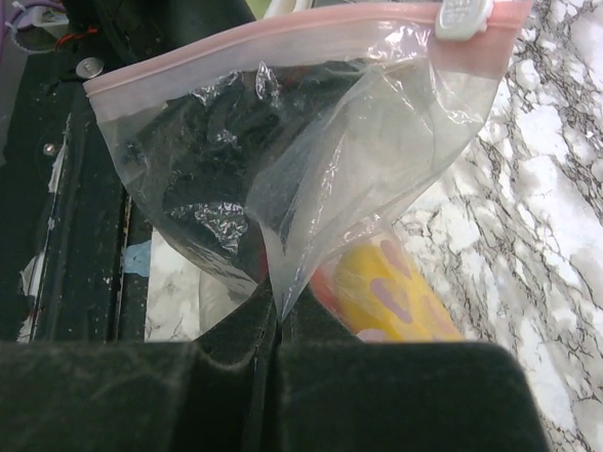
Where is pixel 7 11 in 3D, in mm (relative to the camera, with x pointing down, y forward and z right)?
(-254, 472, -349)

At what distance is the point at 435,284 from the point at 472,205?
0.08 meters

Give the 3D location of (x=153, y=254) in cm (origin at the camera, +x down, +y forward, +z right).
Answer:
(2.4, 34.0, -12.5)

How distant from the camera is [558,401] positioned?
0.905 feet

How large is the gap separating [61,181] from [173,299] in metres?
0.17

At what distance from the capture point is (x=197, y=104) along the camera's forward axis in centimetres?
15.0

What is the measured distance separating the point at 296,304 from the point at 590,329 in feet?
0.96

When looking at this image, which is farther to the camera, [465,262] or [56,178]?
[56,178]

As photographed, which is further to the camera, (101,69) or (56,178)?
(101,69)

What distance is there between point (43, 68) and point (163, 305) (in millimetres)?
313

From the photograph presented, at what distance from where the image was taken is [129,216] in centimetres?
36.7

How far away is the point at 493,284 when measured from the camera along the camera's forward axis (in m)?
0.31

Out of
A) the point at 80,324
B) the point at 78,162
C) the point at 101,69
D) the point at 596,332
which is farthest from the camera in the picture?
the point at 101,69

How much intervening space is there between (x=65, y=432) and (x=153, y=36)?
6.88 inches

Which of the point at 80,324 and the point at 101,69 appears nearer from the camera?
the point at 80,324

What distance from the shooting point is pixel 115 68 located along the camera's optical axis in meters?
0.42

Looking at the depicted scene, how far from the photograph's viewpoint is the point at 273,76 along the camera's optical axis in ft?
0.45

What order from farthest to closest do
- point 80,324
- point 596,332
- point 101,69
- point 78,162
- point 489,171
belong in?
point 101,69 → point 78,162 → point 489,171 → point 80,324 → point 596,332

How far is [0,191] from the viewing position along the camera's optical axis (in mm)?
374

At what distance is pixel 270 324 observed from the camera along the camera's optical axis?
0.09 meters

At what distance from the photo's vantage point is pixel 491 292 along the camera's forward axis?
30.9 centimetres

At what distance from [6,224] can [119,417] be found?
413 millimetres

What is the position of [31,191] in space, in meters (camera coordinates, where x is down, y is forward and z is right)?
(-0.032, 0.371, -0.251)
